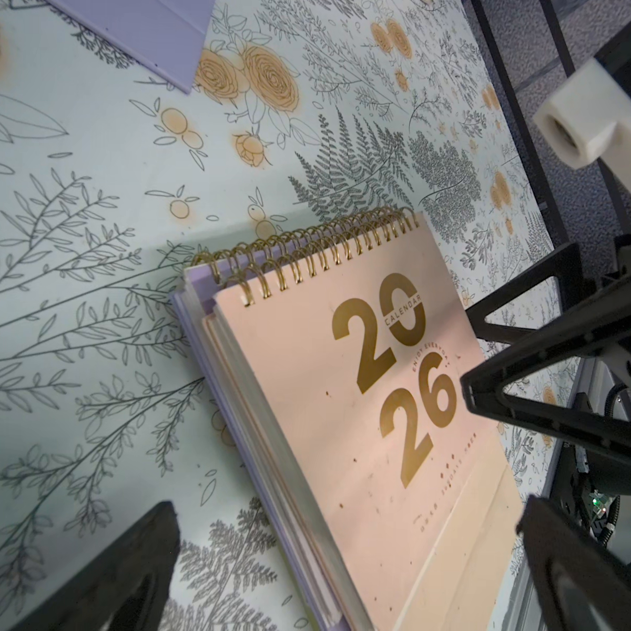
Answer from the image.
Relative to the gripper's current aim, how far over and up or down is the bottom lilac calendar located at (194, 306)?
5.5 cm to the left and 3.3 cm up should do it.
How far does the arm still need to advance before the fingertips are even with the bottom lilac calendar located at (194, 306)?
Estimated 5.3 cm.
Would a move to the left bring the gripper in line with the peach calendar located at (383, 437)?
No
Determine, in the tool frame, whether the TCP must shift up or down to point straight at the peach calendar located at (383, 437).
For pointing at the peach calendar located at (383, 437), the required vertical shift in gripper coordinates is down.
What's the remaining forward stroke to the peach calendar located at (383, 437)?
Still 5.1 cm.
